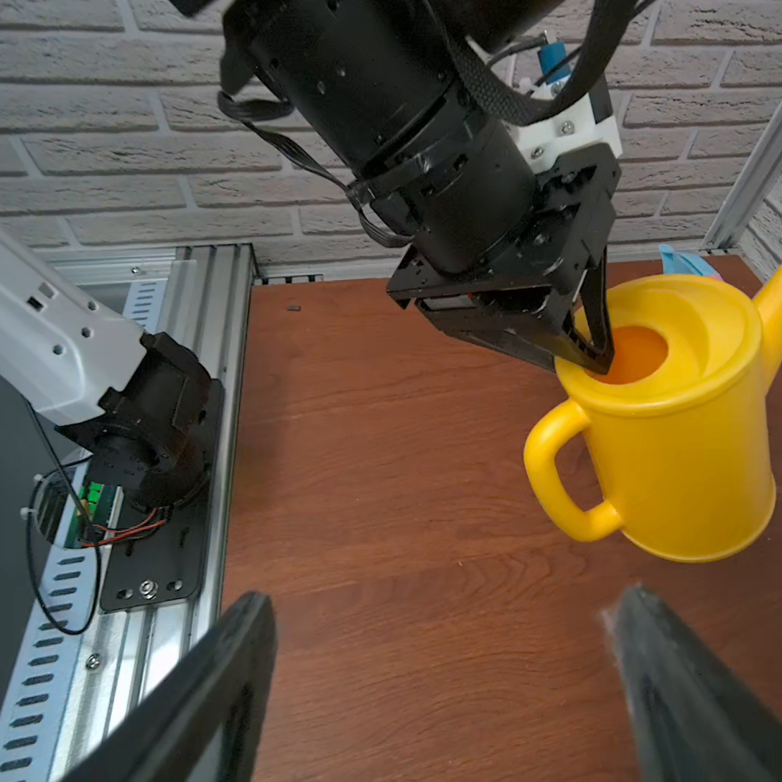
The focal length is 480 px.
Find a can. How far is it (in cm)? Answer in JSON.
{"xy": [673, 443], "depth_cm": 21.2}
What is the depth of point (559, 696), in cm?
36.3
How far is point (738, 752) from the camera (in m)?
0.064
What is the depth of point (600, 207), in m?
0.186
